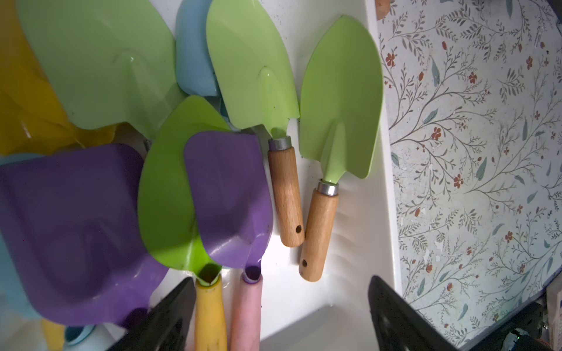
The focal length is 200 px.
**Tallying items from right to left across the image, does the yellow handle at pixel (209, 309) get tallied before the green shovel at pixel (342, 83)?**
No.

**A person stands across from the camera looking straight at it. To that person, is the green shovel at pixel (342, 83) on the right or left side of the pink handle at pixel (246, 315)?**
Left.

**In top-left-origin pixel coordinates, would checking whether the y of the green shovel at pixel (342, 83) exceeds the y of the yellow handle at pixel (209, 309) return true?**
No.

